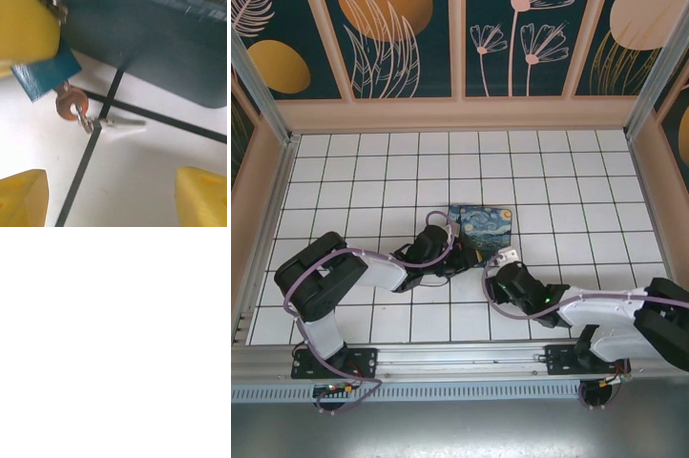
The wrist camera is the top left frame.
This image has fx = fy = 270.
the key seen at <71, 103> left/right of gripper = Left.
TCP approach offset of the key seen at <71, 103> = 3.1 cm.
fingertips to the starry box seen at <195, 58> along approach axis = 1.5 cm.
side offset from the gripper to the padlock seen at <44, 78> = 2.5 cm left.
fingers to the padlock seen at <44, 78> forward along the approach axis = 2.5 cm.
